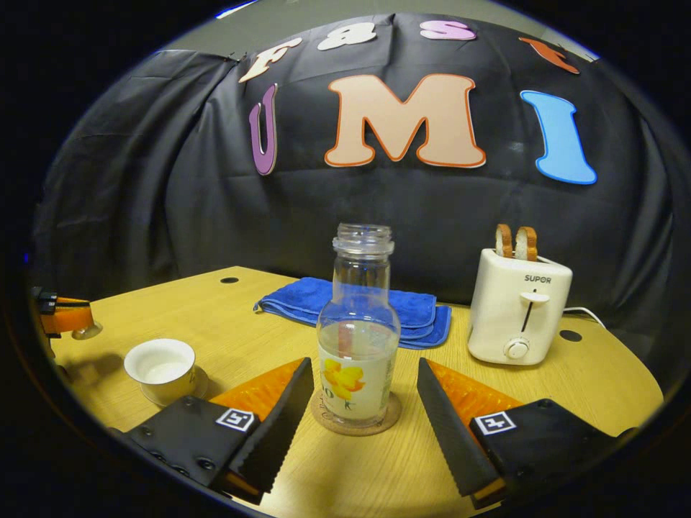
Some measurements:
Which is at less depth: point [353, 106] or point [523, 171]?

Point [523, 171].

Are the camera and point [314, 304] separated by more than 60 cm?

No.

What is the depth value of point [309, 331]?

35.2 cm.

